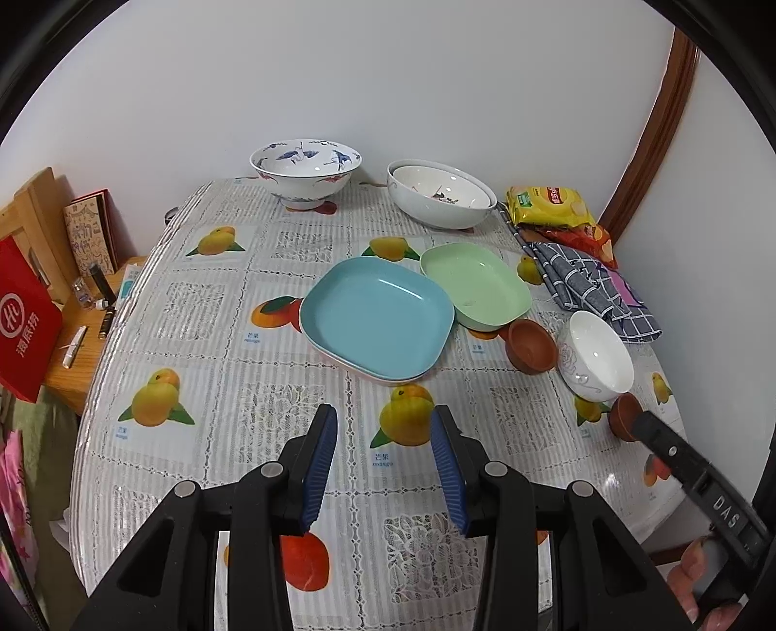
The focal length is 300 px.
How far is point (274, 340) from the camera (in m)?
0.287
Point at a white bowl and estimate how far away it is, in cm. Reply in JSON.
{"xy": [300, 180], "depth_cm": 35.7}
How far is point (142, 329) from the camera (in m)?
0.257
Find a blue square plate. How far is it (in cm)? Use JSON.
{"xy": [373, 314], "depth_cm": 31.9}
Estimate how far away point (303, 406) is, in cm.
25.3
